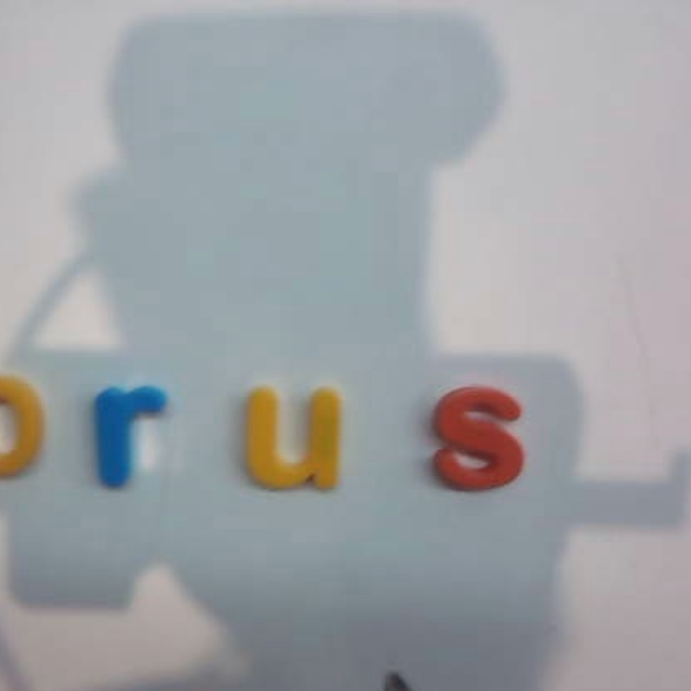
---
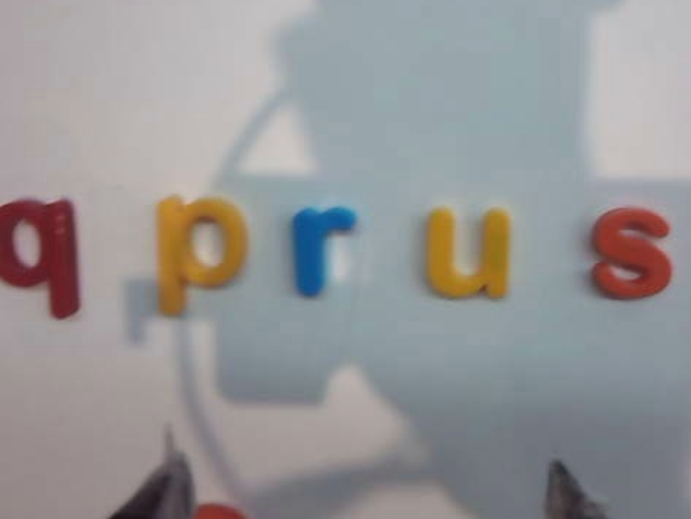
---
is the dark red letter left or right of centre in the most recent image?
right
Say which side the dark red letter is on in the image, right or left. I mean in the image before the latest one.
right
